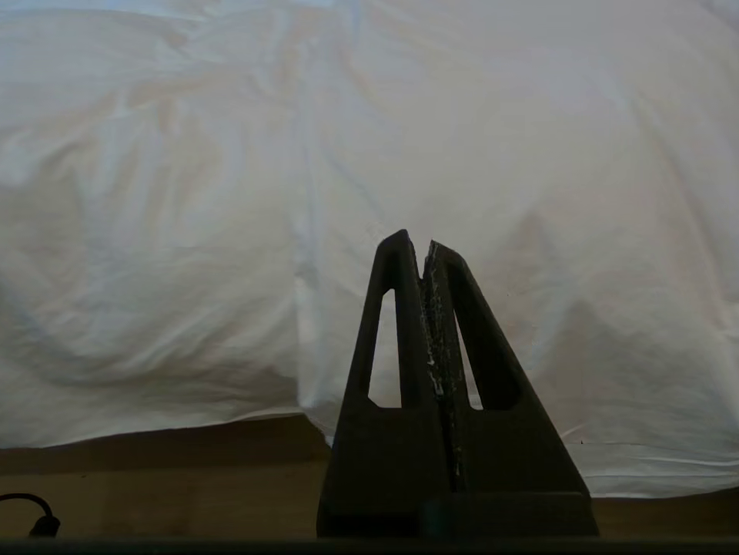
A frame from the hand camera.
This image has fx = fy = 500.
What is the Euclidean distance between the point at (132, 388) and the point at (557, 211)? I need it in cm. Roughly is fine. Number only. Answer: 38
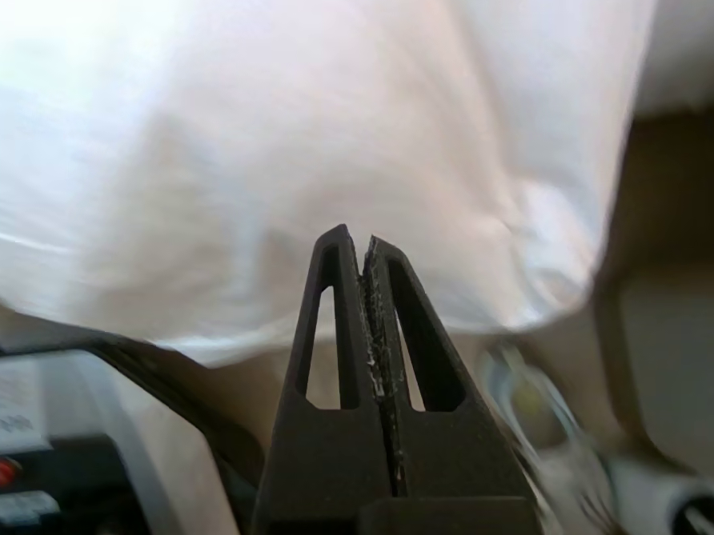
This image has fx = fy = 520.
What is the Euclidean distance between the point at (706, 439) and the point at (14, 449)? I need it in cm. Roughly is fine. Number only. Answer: 76
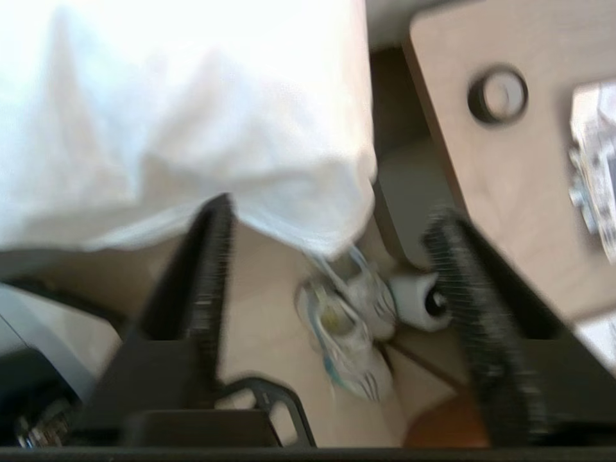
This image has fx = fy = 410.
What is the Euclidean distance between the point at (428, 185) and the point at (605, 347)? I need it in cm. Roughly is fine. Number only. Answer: 42
